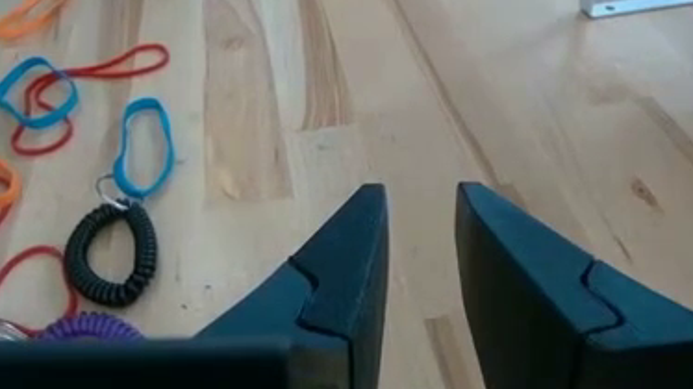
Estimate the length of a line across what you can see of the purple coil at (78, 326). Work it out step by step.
Actual size: about 3.4 cm
Edge pixels: (49, 326), (132, 326)
Size in the image = 132 - 49 = 83 px
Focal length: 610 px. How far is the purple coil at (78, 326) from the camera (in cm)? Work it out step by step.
Depth = focal length * actual size / size in the image = 610 * 3.4 / 83 = 25.0 cm
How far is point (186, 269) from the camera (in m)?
0.269
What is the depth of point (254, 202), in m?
0.300
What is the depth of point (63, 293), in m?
0.260
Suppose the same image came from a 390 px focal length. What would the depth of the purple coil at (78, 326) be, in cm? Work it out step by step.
Depth = focal length * actual size / size in the image = 390 * 3.4 / 83 = 16.0 cm
